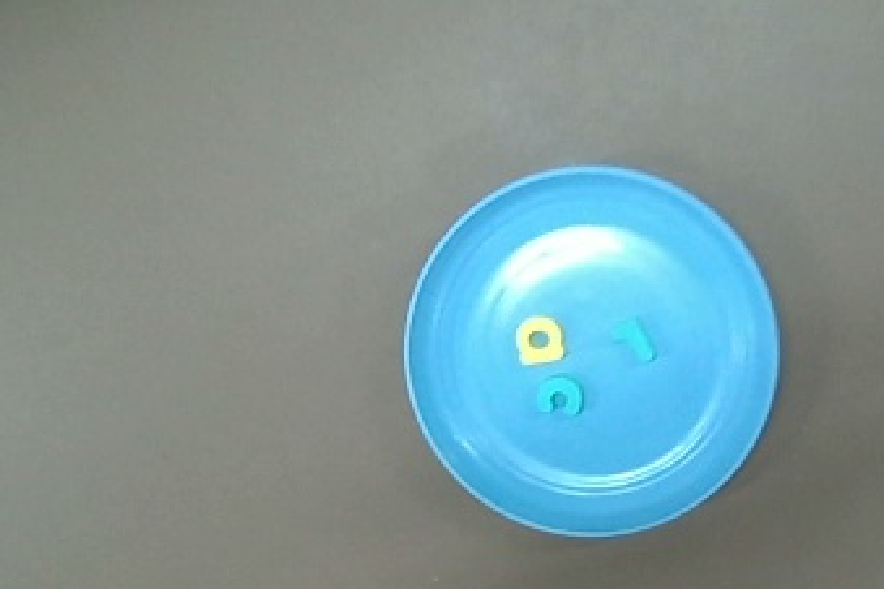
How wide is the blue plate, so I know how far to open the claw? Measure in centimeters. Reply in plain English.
It's about 19.8 centimeters across.
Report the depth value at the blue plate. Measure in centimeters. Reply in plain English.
About 54.6 centimeters.
